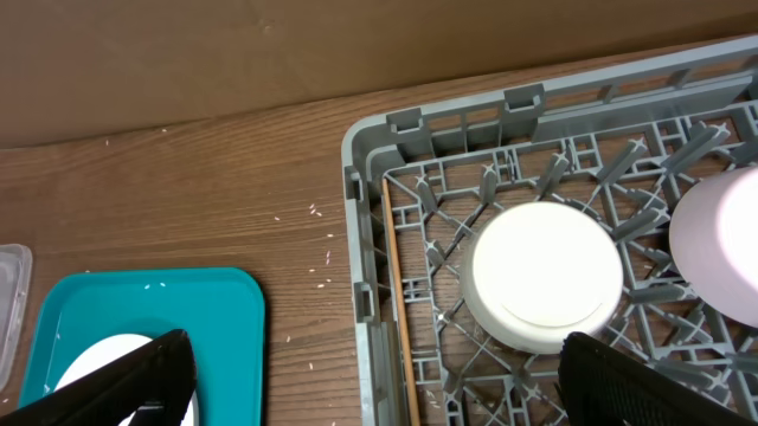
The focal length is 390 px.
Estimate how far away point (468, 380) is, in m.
0.335
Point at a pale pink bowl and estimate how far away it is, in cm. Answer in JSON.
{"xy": [721, 243], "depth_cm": 24.7}
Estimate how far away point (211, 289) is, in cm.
42.8
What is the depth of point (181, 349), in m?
0.090
